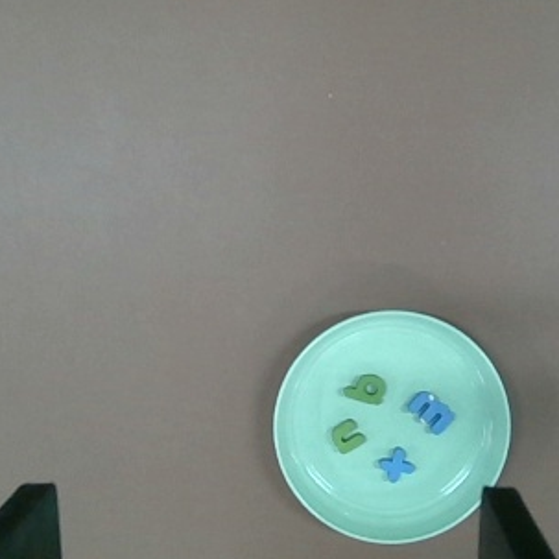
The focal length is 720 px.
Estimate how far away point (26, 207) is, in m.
0.622
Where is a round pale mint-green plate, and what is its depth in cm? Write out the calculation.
Position in the image: (412, 351)
Endpoints: (309, 510), (474, 344)
Span in the image = sqrt((474 - 309)^2 + (510 - 344)^2) = 234 px
True span: about 20.0 cm
Depth = focal length * true span / span in the image = 720 * 20.0 / 234 = 61.5 cm
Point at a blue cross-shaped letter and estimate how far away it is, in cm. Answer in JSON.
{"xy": [395, 465], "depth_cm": 62.1}
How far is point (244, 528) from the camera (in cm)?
63.3
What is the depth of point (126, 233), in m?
0.624
